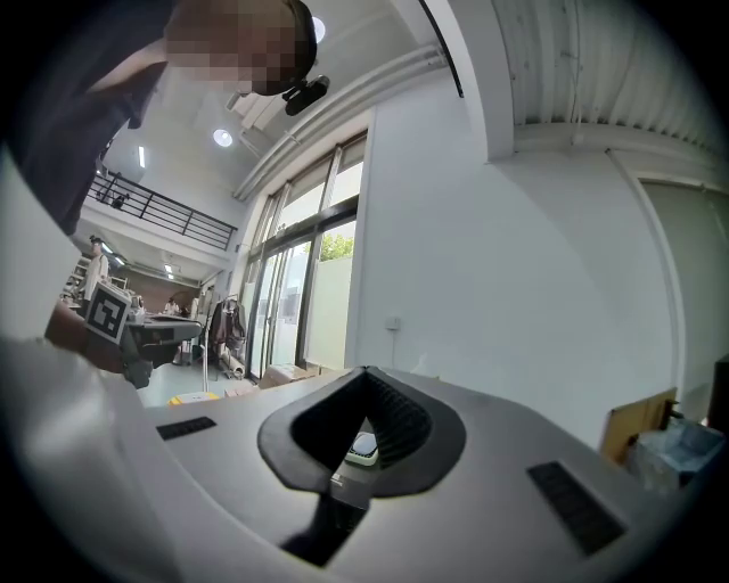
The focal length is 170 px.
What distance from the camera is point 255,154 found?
11.195 ft

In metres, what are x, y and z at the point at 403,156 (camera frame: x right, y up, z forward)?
(0.359, 1.260, 1.476)

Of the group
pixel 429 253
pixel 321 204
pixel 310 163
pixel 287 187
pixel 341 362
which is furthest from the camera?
pixel 287 187

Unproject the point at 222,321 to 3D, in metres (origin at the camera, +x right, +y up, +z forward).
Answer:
(-2.642, -0.710, 2.556)

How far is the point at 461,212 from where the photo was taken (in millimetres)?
1048

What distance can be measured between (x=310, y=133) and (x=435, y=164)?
324.2cm

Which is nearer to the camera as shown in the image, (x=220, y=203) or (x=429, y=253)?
(x=429, y=253)

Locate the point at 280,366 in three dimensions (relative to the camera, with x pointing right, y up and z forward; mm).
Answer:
(-942, -904, 1645)

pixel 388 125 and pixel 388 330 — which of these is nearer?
pixel 388 330

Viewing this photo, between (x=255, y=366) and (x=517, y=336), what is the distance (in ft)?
11.896

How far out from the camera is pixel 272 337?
2425 millimetres

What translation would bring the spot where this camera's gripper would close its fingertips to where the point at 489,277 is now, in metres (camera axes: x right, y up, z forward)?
(0.707, 0.085, 0.767)

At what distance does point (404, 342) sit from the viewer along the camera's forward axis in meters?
1.061

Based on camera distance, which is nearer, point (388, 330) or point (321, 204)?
point (388, 330)

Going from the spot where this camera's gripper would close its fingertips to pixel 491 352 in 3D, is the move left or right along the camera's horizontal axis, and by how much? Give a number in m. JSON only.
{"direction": "right", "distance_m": 0.672}

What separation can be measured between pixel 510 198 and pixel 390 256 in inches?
37.19

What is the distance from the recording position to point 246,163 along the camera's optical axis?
12.484ft

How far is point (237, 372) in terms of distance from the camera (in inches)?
99.48

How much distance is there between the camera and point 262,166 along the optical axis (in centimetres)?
360.3

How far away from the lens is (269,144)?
3.486 metres

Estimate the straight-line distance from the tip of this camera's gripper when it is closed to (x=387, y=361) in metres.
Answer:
1.094

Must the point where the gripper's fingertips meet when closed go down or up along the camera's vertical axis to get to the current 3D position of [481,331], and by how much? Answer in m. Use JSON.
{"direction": "down", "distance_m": 0.219}

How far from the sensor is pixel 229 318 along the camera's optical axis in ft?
8.717

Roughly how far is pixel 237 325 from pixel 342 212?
277.5 centimetres

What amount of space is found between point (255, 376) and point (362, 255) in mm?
2982

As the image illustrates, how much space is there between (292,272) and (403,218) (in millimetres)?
1981

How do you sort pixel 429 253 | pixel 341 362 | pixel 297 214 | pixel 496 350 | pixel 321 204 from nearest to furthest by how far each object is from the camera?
pixel 496 350 → pixel 429 253 → pixel 341 362 → pixel 321 204 → pixel 297 214
